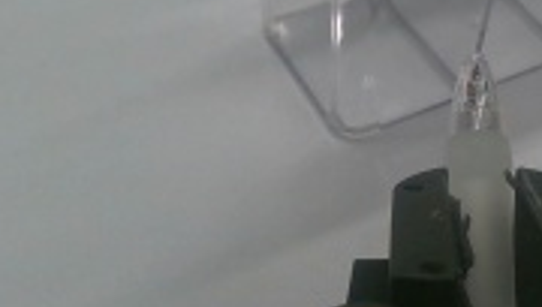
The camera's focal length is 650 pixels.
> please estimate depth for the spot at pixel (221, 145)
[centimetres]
18.9 cm
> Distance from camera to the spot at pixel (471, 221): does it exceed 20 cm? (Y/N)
N
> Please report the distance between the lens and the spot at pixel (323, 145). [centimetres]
18.7 cm
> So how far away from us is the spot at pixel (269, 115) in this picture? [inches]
7.7 in
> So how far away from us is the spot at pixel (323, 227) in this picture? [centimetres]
16.9 cm
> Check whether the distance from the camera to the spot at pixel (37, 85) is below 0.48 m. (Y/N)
Y
